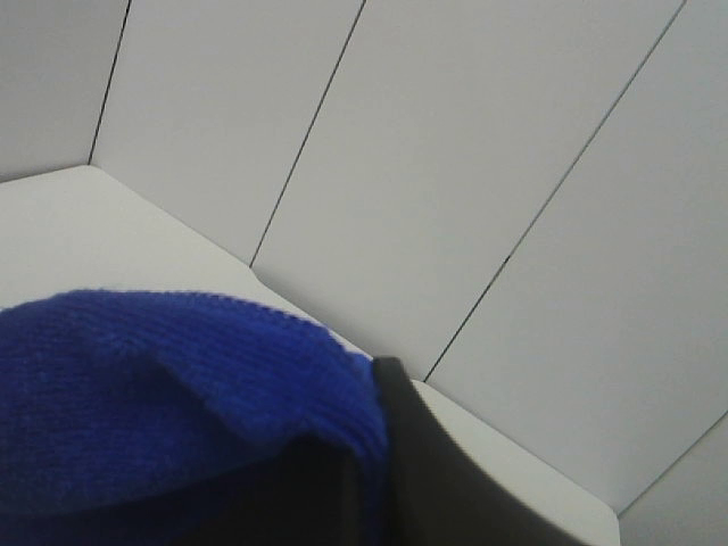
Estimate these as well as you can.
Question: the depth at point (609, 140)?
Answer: 25.7 inches.

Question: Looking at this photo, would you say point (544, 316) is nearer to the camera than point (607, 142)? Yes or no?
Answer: No

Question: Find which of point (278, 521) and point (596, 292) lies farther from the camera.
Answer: Looks like point (596, 292).

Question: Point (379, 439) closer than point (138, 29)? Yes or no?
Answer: Yes

